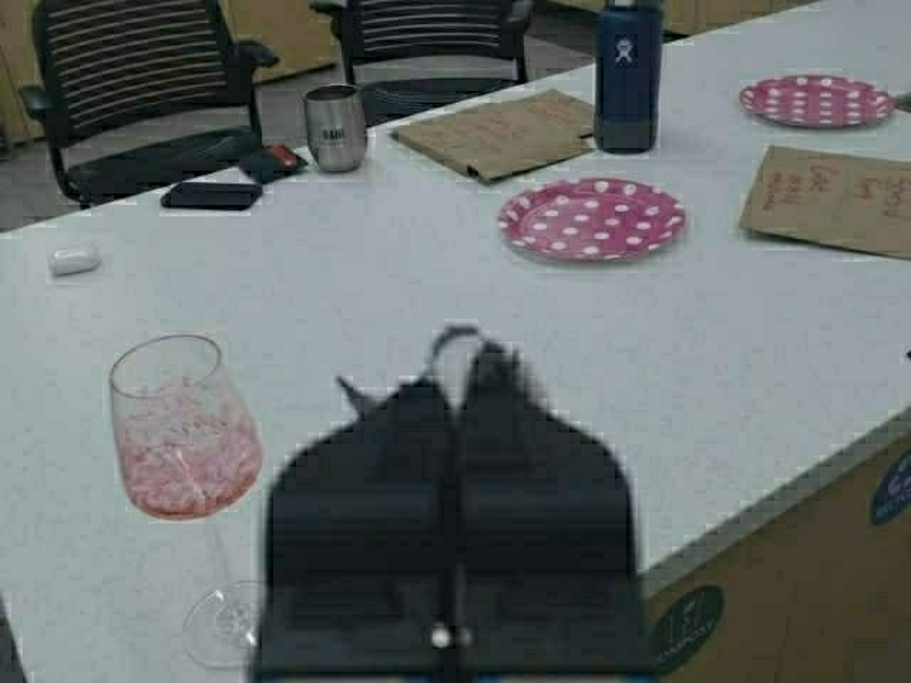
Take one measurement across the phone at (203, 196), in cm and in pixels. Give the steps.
Actual size ≈ 13.1 cm
Opposite edges: (162, 196), (258, 196)
Size in pixels = 258 - 162 = 96 px
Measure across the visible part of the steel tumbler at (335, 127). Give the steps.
Actual size ≈ 11.5 cm
Opposite edges: (329, 85), (342, 171)
Size in pixels = sqrt((342 - 329)^2 + (171 - 85)^2) = 87 px
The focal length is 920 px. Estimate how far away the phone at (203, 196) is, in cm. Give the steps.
Depth = focal length * actual size / size in pixels = 920 * 13.1 / 96 = 125.5 cm
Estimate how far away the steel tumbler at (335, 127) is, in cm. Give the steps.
Depth = focal length * actual size / size in pixels = 920 * 11.5 / 87 = 121.6 cm
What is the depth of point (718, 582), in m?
0.736
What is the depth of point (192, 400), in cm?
49.2
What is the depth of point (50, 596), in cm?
64.4
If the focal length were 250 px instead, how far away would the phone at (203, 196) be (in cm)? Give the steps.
Depth = focal length * actual size / size in pixels = 250 * 13.1 / 96 = 34.1 cm
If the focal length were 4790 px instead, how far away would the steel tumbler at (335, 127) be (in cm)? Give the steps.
Depth = focal length * actual size / size in pixels = 4790 * 11.5 / 87 = 633.2 cm
